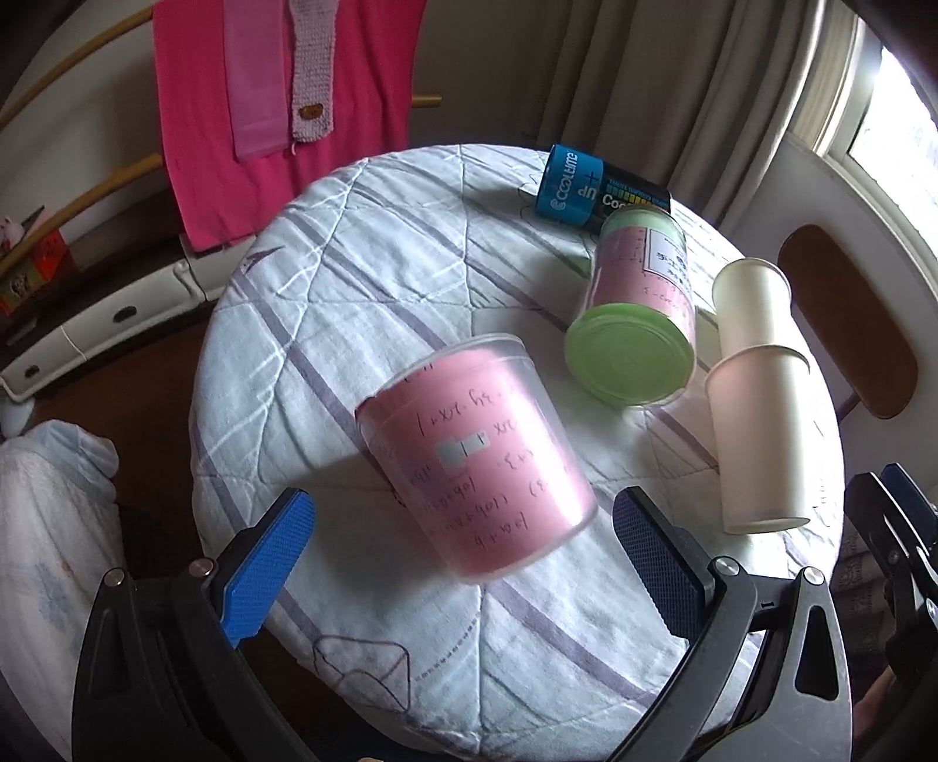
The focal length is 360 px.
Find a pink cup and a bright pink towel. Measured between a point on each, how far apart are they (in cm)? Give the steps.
Pink cup: at (464, 432), depth: about 10.2 cm
Bright pink towel: at (226, 199), depth: about 72.3 cm
Gap in the image plane: about 81.2 cm
Depth gap = 72.3 - 10.2 = 62.1 cm
Straight-line distance = sqrt(gap in the image plane^2 + depth gap^2) = sqrt(81.2^2 + 62.1^2) = 102.2 cm
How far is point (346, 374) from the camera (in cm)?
17.1
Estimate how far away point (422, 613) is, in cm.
11.8
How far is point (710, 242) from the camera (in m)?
0.323
